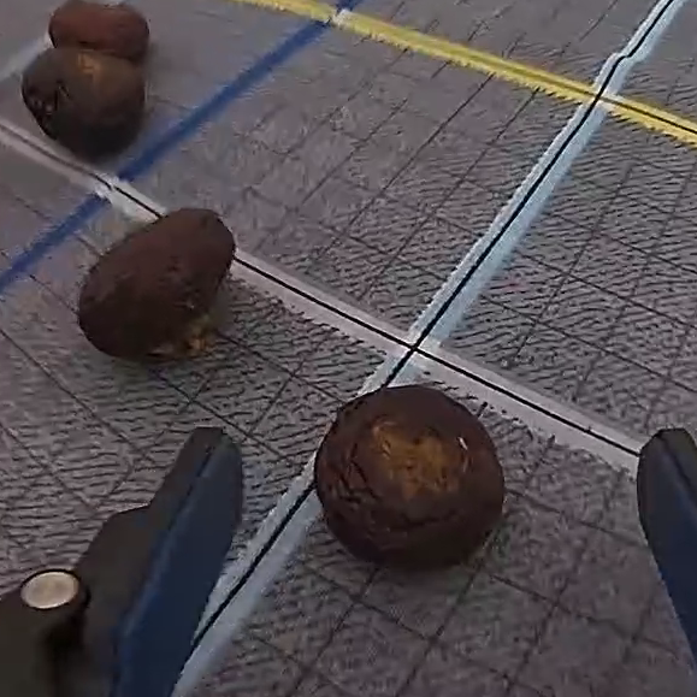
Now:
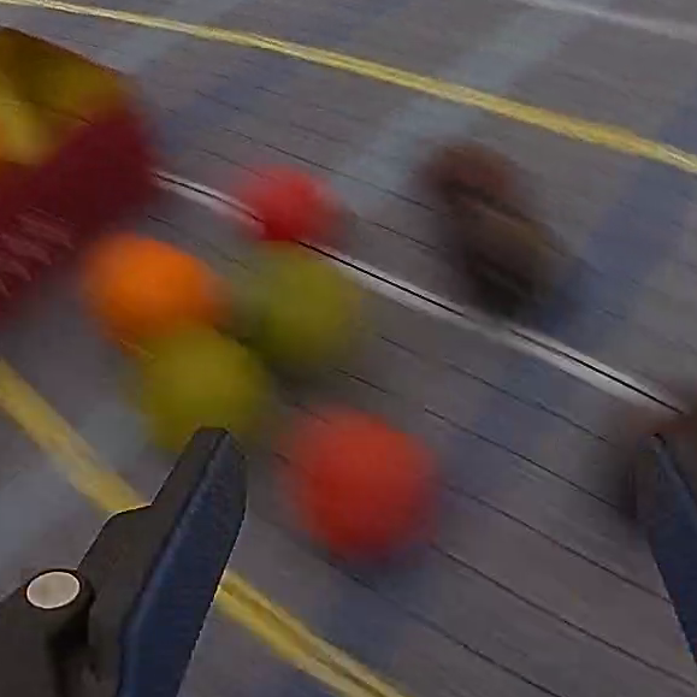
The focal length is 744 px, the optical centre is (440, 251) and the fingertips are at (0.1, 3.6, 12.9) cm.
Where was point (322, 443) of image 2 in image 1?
out of view
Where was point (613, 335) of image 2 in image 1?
[176, 172]
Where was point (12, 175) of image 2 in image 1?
out of view
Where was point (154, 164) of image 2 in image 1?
out of view
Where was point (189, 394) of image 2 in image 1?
out of view
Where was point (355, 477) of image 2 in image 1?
out of view
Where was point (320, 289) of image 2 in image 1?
out of view
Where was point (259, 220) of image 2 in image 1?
out of view
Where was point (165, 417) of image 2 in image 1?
out of view
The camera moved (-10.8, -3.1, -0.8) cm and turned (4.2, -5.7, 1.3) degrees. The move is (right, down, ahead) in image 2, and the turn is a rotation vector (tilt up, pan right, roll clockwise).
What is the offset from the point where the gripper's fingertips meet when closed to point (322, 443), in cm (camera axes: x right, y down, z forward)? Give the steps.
Same point in image 1: out of view, so can't triangulate
Depth ≈ 17.3 cm
Right of the camera ≈ -2.9 cm
Down from the camera ≈ 4.6 cm
From the fingertips = (right, down, depth) - fingertips = (-2.9, 4.6, 17.3) - (0.1, 3.6, 12.9) = (-3.0, 1.0, 4.4) cm
Between the fingers? no
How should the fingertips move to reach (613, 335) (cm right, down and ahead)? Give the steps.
Same point in image 1: (176, 172)
Lens distortion: small
Without the rotation = (176, 172) rotated by (-4.2, 5.7, -1.3) degrees = (257, 233)
Shift in x = 257 - 613 = -356 px
Pixels from centre = 257 - 440 = -183 px
Depth = (focal length × move right - pixels from centre × move ahead) / shift = (744 × (-10.8) - (-183) × (-0.8)) / (-356) = (-8035.2 - 146.4) / (-356) = -8181.6 / (-356) = 23.0 cm
Right of the camera ≈ 5.5 cm
Down from the camera ≈ 2.7 cm
From the fingertips = (right, down, depth) - fingertips = (5.5, 2.7, 23.0) - (0.1, 3.6, 12.9) = (5.4, -0.9, 10.1) cm
Between the fingers? no
